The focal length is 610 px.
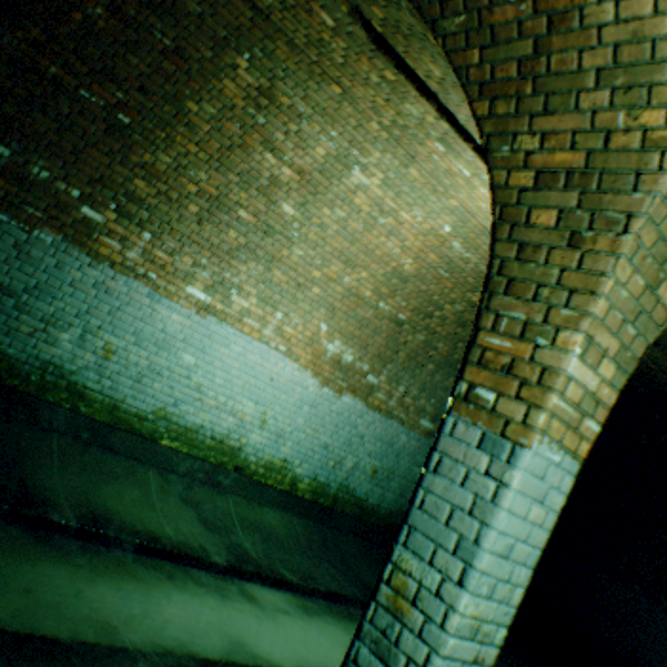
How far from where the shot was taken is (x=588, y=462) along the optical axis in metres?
12.7

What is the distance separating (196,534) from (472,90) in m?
5.45

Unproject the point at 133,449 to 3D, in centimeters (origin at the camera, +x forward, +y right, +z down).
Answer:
(706, -236, 134)

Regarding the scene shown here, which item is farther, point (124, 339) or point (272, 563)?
point (272, 563)

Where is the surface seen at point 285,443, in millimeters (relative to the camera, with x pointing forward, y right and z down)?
(8723, -723, 1501)

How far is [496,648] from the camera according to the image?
10.0ft

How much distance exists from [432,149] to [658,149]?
3.51m

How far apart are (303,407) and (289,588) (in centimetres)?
236

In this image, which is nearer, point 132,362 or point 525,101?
point 525,101

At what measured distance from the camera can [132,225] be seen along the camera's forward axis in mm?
6404

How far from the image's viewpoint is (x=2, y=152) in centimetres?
537

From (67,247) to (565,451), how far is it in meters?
5.08

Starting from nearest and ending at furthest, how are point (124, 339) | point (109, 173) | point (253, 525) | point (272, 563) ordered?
1. point (109, 173)
2. point (124, 339)
3. point (272, 563)
4. point (253, 525)

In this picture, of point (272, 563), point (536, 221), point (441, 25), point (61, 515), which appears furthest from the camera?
point (272, 563)

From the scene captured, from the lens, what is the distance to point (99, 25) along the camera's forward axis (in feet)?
16.8

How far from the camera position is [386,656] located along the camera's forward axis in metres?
2.92

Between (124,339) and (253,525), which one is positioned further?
(253,525)

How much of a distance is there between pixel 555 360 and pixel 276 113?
14.3ft

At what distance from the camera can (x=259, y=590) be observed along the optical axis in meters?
6.78

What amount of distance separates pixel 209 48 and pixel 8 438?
4268 millimetres

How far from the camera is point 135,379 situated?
6.96 m

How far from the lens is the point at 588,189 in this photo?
2.92m

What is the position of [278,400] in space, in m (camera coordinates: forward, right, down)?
(8.44, -0.80, 0.88)
